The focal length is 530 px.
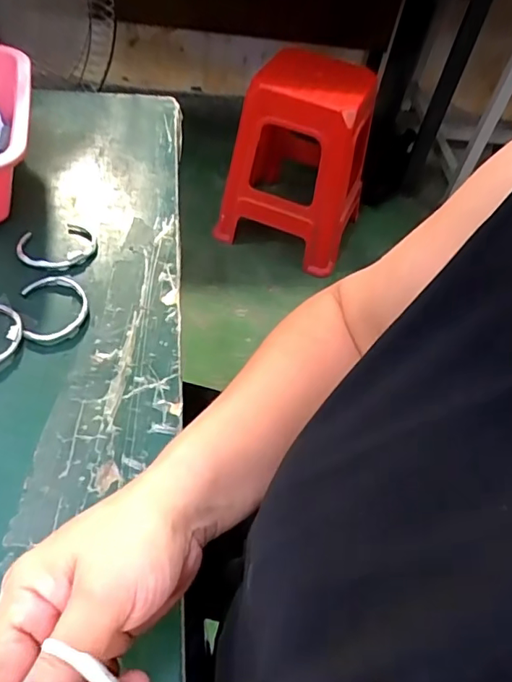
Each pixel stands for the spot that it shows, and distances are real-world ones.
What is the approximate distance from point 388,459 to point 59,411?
0.26m

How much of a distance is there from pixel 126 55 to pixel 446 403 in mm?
1843

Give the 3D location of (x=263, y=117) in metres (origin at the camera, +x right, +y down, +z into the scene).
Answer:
(0.018, -0.533, 1.262)

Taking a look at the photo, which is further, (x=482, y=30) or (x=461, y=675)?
(x=482, y=30)

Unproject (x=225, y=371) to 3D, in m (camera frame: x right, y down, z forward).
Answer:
(-0.075, 0.077, 1.323)

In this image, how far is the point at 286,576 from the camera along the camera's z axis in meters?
0.21

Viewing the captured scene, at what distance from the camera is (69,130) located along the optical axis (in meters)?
0.59

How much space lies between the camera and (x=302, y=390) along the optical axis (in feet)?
1.04

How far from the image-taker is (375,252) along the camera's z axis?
1793 millimetres

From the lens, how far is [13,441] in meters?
0.36

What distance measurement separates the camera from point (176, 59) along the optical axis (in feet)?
5.76

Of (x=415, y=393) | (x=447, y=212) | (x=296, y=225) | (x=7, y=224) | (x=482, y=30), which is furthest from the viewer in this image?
(x=482, y=30)

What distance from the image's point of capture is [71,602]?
0.21 meters

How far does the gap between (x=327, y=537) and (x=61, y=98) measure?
0.61 metres

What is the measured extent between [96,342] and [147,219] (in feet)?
0.50

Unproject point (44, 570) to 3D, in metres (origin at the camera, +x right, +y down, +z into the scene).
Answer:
(-0.087, 0.094, 0.218)

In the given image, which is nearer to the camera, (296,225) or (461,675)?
(461,675)

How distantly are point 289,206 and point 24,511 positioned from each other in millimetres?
1186

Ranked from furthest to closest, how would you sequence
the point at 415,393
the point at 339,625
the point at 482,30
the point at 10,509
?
1. the point at 482,30
2. the point at 10,509
3. the point at 415,393
4. the point at 339,625

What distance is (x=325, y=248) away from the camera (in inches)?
60.68

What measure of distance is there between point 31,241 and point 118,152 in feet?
0.50

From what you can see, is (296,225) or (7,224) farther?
(296,225)

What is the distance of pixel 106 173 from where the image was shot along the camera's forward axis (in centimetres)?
54.0
